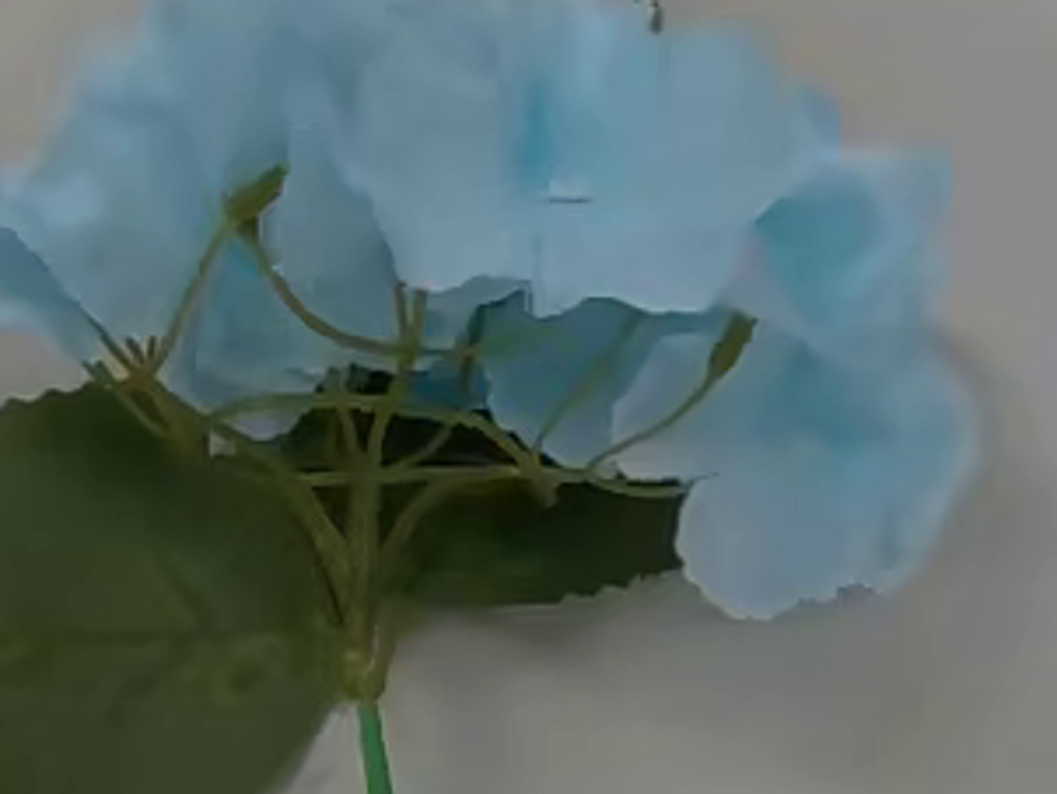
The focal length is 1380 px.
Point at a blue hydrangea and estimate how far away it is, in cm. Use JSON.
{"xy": [596, 211], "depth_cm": 16.2}
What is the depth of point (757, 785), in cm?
22.2
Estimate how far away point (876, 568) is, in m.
0.189
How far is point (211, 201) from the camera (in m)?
0.186
